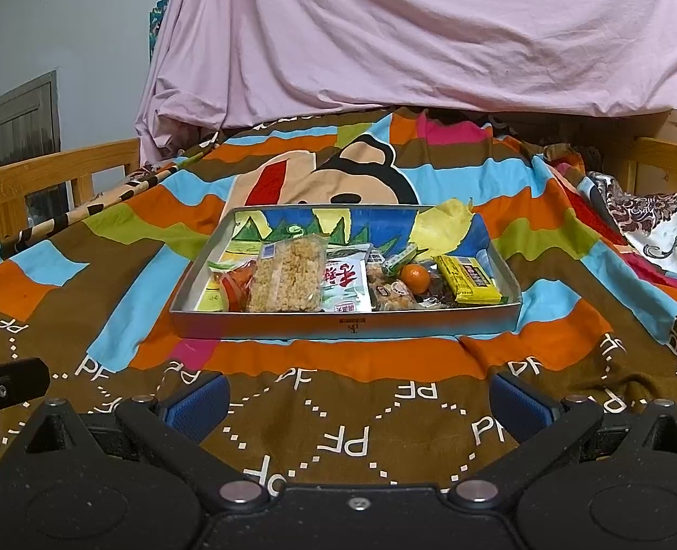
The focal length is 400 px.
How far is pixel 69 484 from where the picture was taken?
4.9 centimetres

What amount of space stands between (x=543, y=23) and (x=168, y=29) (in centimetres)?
86.2

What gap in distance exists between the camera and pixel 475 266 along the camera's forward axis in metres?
0.44

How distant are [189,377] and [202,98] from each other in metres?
0.75

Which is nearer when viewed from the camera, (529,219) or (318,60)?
(529,219)

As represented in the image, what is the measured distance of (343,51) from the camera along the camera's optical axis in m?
0.78

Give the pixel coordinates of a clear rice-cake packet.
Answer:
(285,276)

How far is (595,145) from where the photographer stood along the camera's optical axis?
785mm

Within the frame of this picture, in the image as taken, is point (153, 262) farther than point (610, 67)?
No

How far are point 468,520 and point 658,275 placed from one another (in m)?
0.44

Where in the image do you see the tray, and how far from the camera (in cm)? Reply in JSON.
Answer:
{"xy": [344, 325], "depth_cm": 36.4}

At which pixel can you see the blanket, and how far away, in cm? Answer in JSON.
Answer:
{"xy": [301, 424], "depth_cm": 25.2}

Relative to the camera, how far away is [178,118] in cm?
79.5

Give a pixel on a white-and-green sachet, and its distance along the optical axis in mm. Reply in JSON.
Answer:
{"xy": [347, 284], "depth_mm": 396}

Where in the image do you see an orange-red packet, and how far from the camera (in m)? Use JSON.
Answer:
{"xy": [237, 284], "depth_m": 0.412}

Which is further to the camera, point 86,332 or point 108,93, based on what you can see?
point 108,93

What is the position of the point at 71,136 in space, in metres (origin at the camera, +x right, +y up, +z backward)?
(-0.985, 0.505, -1.180)

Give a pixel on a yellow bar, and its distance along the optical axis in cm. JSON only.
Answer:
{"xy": [466, 279], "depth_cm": 41.4}

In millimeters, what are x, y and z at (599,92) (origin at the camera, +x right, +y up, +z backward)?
(489, 348, -588)

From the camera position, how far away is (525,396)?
0.330 feet

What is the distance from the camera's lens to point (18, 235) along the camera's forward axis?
0.42 metres

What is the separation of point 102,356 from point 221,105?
723mm

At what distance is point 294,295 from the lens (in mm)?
380
